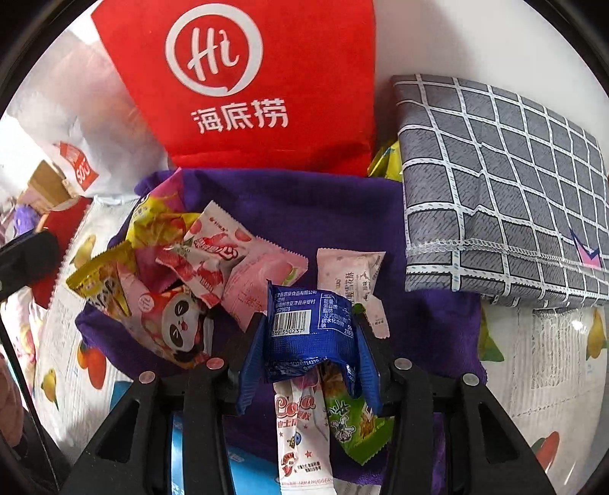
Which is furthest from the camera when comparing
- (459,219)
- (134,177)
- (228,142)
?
(134,177)

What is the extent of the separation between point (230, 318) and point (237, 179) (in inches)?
5.09

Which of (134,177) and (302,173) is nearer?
(302,173)

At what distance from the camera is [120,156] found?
0.654 feet

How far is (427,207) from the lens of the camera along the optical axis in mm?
140

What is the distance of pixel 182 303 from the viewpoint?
0.472ft

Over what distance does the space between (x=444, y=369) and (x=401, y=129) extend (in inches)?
7.36

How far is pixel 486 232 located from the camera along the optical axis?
0.408 ft

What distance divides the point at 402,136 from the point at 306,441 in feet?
0.713

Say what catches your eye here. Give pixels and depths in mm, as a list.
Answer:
- green packet (358, 427): 88 mm
- blue snack packet (310, 335): 98 mm
- folded grey checked cloth (502, 190): 136 mm
- pink-and-white stick packet (301, 430): 85 mm

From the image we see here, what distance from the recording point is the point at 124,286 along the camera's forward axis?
4.75 inches

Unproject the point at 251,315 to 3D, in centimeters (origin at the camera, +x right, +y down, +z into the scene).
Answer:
(-4.0, 3.9, 15.6)

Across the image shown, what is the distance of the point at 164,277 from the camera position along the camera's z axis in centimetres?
17.1

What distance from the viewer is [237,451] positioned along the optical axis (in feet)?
0.311

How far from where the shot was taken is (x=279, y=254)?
171 millimetres

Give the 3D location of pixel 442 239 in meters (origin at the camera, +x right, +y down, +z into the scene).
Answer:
(0.082, -0.012, 0.129)

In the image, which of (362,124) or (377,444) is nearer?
(377,444)

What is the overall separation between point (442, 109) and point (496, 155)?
0.069 meters
